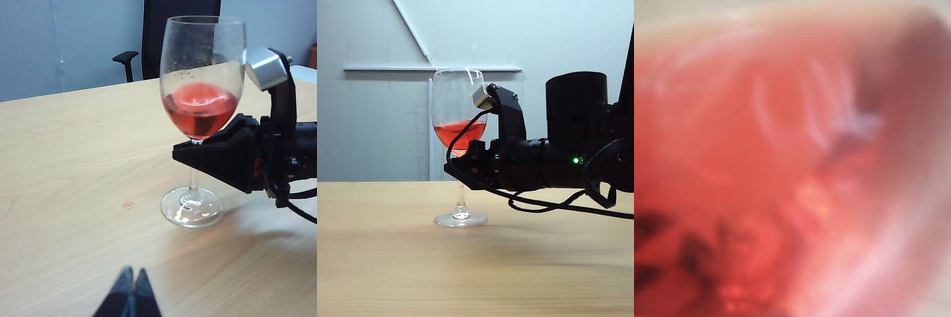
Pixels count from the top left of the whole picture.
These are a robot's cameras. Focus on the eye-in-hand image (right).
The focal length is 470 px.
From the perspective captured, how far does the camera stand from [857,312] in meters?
0.208

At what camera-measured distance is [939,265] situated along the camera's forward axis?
23.1 cm

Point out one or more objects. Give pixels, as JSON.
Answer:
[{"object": "red bowl", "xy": [696, 212]}]

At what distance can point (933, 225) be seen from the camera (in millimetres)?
256

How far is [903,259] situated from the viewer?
0.235 meters

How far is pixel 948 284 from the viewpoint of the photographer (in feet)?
0.726
